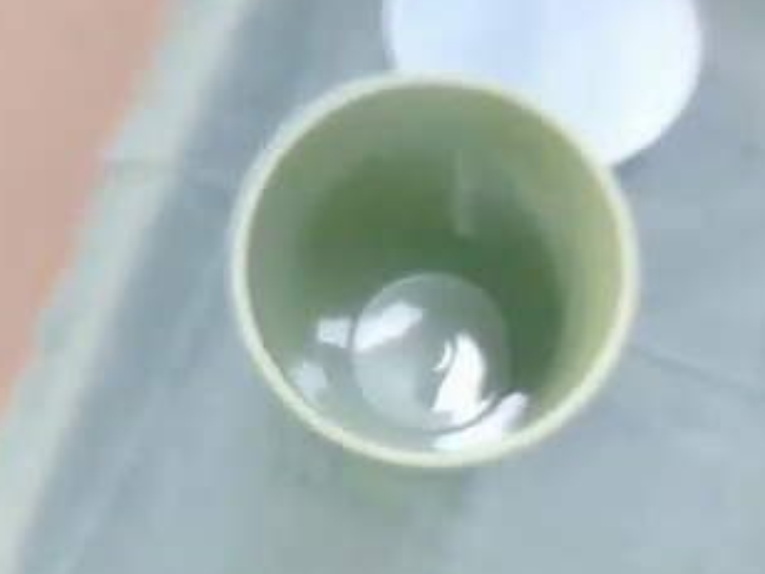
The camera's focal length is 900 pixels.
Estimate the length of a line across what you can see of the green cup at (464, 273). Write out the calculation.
Real size ≈ 8.7 cm
Endpoints: (232, 273), (637, 273)
Apparent size = 637 − 232 = 405 px
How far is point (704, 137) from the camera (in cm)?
34.3
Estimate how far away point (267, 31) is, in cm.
35.8
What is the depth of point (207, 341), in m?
0.355
